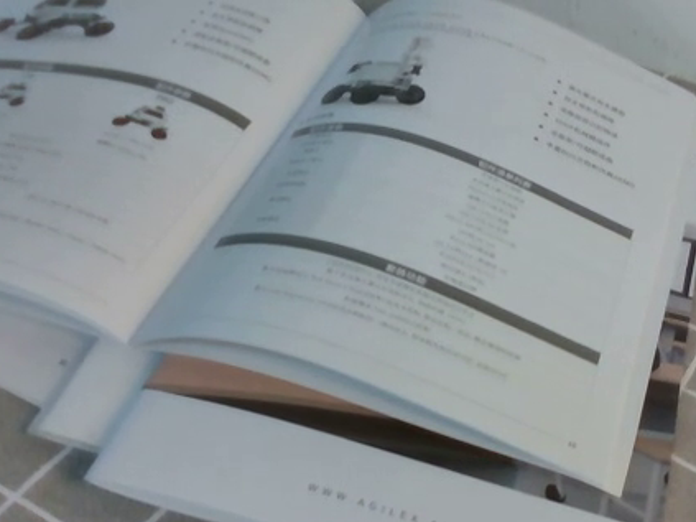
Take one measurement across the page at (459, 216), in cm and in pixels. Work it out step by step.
True size ~ 20.0 cm
Endpoints: (272, 158), (670, 283)
Apparent size = sqrt((670 - 272)**2 + (283 - 158)**2) = 417 px
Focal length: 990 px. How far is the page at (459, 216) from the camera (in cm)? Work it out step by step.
Distance from the camera = focal length * true size / apparent size = 990 * 20.0 / 417 = 47.5 cm
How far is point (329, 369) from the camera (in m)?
0.390
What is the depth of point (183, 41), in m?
0.536
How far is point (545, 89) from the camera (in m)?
0.529
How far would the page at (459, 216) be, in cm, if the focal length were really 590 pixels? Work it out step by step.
Distance from the camera = focal length * true size / apparent size = 590 * 20.0 / 417 = 28.3 cm
